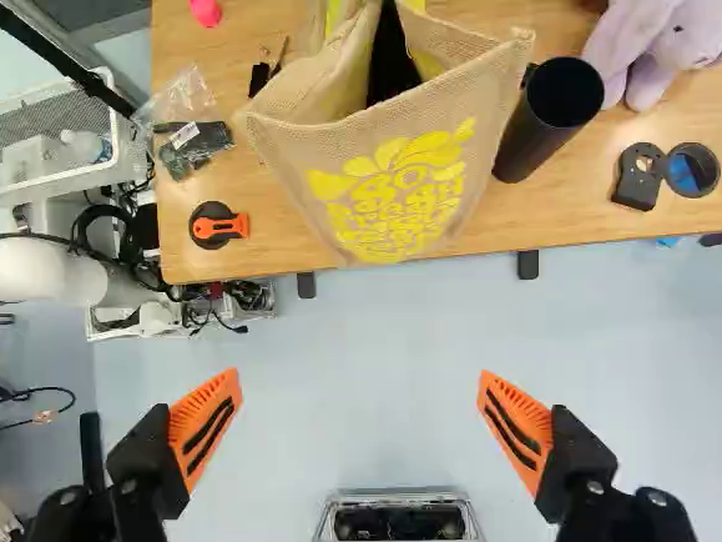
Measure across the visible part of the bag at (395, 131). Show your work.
True span ≈ 22.3 cm
Edges: (266, 84), (491, 167)
Apparent span = sqrt((491 - 266)^2 + (167 - 84)^2) = 240 px
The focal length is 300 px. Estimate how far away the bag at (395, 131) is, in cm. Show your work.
Distance = focal length * true span / apparent span = 300 * 22.3 / 240 = 27.9 cm
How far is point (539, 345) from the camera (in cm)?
113.8
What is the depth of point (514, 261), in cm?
115.6
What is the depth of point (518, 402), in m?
0.143
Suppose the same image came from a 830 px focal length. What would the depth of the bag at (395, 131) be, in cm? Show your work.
Distance = focal length * true span / apparent span = 830 * 22.3 / 240 = 77.1 cm
